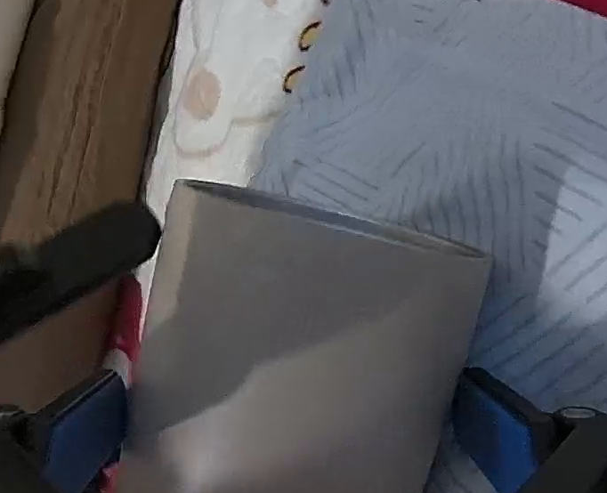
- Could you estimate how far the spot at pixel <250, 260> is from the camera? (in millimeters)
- 110 millimeters
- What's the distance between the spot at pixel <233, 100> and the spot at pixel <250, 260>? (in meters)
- 0.241 meters
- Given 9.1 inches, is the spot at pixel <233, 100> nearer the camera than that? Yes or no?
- No
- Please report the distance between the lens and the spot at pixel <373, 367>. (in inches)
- 4.4 inches
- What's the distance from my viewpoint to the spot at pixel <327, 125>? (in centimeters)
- 23.9 centimeters
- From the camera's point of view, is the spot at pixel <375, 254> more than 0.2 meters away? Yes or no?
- No
